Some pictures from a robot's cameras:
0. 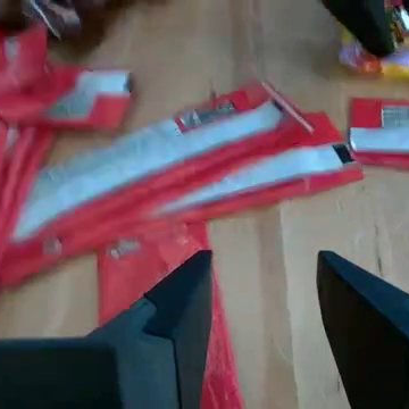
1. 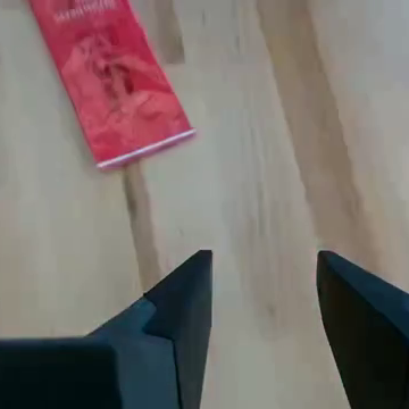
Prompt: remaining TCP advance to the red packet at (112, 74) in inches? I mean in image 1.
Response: 3.7 in.

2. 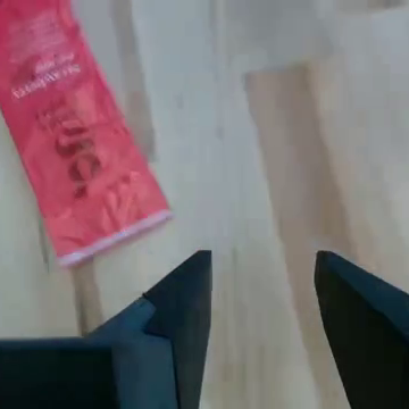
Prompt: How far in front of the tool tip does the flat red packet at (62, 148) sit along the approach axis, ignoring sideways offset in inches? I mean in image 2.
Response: 2.3 in.

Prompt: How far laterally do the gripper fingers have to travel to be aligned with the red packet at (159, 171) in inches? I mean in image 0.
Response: Left 1.9 in.

